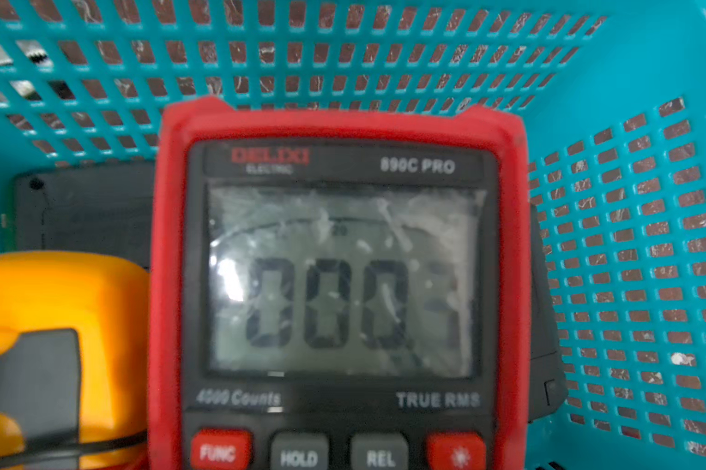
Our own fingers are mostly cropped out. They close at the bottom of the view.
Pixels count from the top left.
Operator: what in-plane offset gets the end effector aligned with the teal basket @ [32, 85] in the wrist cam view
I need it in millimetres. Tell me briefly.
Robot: Approximately 107 millimetres left and 95 millimetres up.
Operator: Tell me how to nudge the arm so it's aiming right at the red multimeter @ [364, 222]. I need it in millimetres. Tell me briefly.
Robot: About 6 millimetres right and 68 millimetres up.
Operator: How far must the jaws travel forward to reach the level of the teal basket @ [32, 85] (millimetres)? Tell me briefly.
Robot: 64 millimetres along the approach axis.
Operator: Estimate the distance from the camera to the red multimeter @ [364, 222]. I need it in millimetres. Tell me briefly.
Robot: Looks like 64 millimetres.
